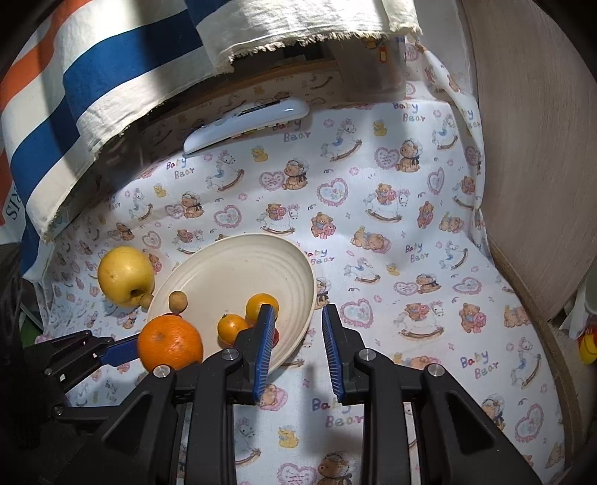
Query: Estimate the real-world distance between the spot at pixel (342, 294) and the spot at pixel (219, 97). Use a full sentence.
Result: In the real scene, the spot at pixel (342, 294) and the spot at pixel (219, 97) are separated by 33.4 centimetres, point to point.
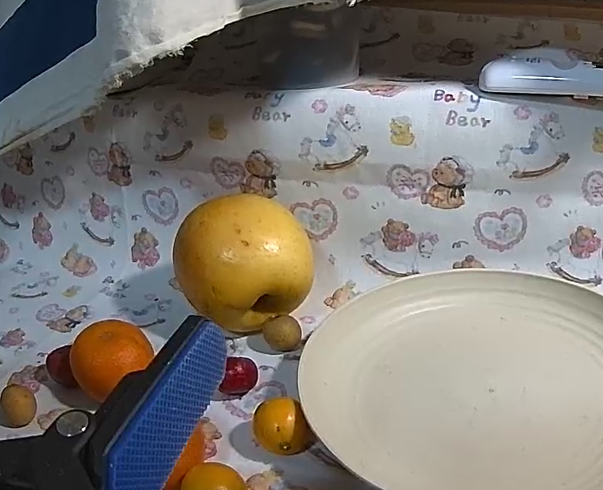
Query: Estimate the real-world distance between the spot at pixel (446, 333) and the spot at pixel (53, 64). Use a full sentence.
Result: In the real scene, the spot at pixel (446, 333) and the spot at pixel (53, 64) are separated by 32.8 centimetres, point to point.
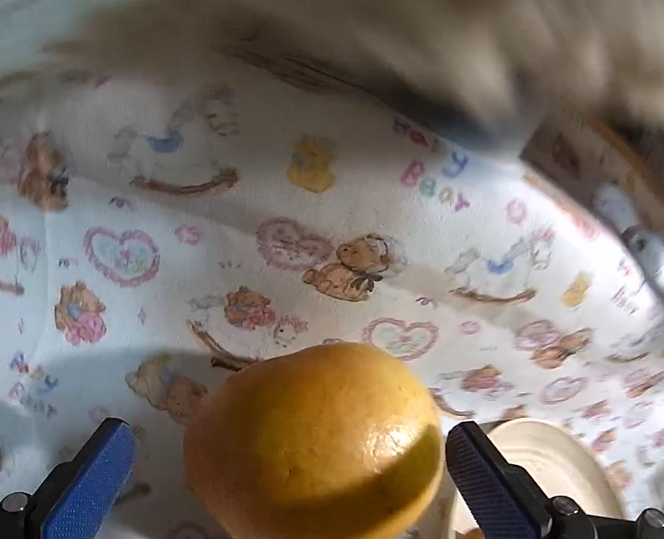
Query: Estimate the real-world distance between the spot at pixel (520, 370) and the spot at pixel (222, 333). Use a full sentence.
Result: In the real scene, the spot at pixel (520, 370) and the spot at pixel (222, 333) are separated by 16.4 centimetres, point to point.
